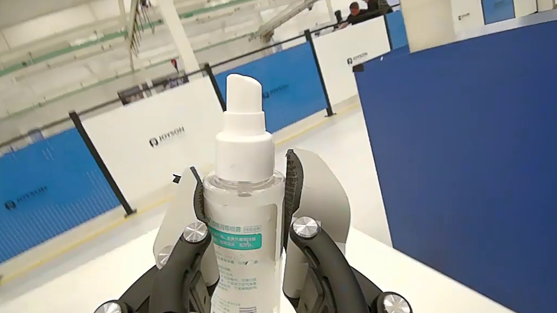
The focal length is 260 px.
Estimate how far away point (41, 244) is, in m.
2.395
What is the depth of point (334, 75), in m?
3.722
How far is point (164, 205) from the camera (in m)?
2.630
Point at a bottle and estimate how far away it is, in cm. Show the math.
Location: (243, 192)
Opposite edges: (204, 203), (282, 206)
Apparent span = sqrt((282 - 204)^2 + (206 - 203)^2) = 78 px
Actual span: about 3.2 cm
Depth = focal length * actual span / apparent span = 260 * 3.2 / 78 = 10.7 cm
